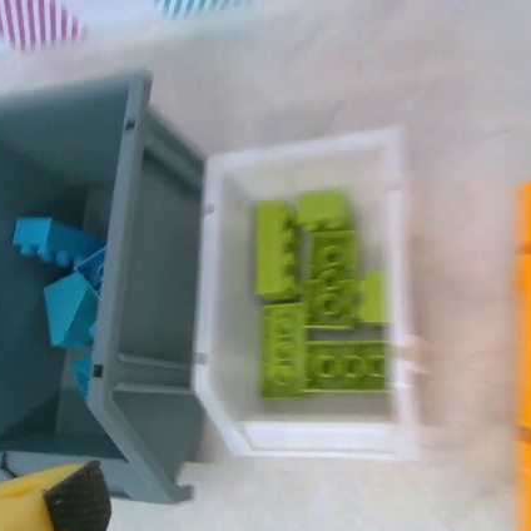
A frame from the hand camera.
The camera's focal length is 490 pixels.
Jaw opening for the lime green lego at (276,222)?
A gripper closing on the lime green lego at (276,222) needs an opening of about 1.0 inches.
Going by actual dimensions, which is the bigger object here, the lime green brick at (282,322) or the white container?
Size-wise, of the lime green brick at (282,322) and the white container, the bigger one is the white container.
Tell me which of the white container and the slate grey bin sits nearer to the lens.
Of the two, the white container and the slate grey bin, the one nearest the camera is the white container.
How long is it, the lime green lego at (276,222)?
Along its longest axis, the lime green lego at (276,222) measures 2.6 inches.
